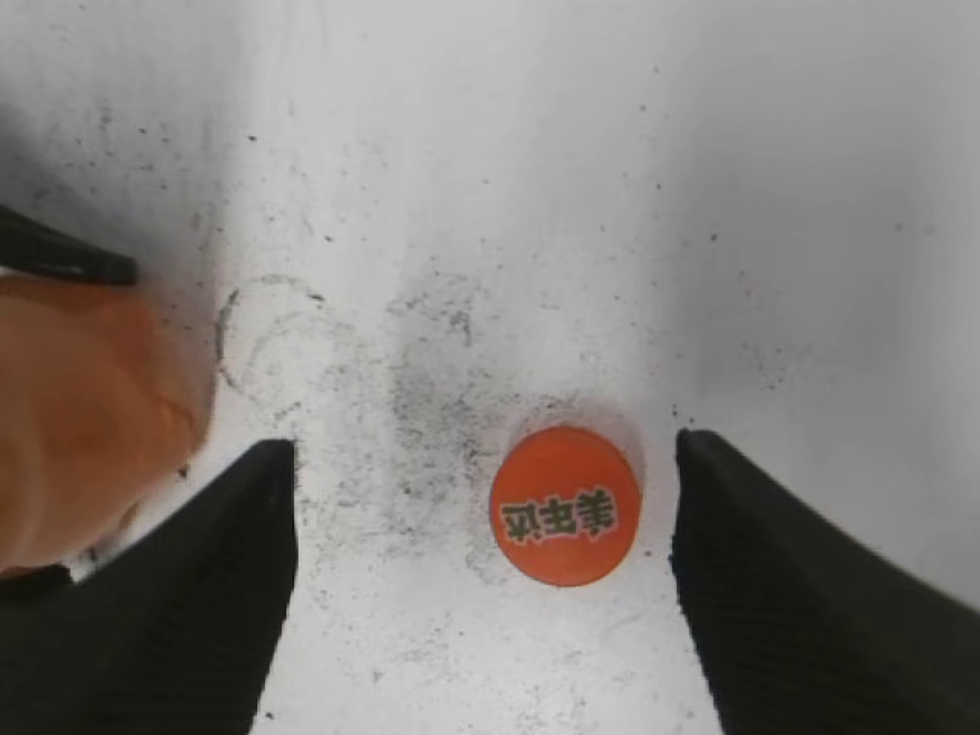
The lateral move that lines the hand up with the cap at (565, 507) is 15 millimeters to the right.
